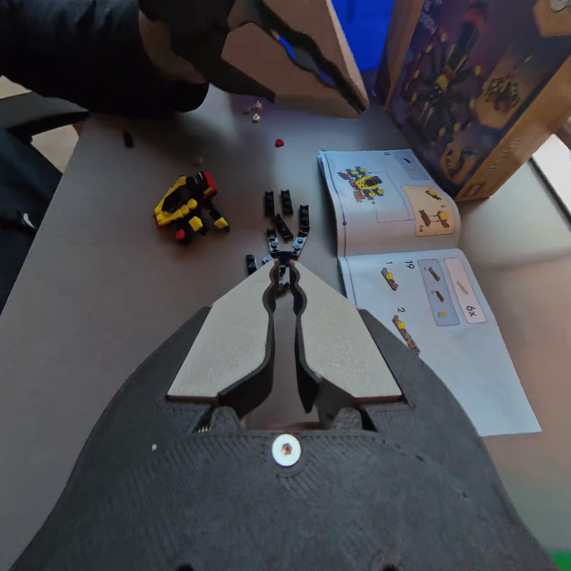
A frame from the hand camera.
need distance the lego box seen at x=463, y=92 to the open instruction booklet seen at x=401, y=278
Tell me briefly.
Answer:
Approximately 6.1 inches.
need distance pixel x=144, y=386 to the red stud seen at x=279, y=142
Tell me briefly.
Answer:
Approximately 10.7 inches.
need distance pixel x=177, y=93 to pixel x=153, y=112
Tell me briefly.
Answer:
Approximately 1.8 inches.
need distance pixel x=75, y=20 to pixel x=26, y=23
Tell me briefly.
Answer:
Approximately 2.4 inches.
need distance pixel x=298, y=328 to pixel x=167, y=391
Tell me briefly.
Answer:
Approximately 1.8 inches.
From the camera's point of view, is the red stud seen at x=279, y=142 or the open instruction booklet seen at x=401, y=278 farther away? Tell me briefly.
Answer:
The red stud is deeper.
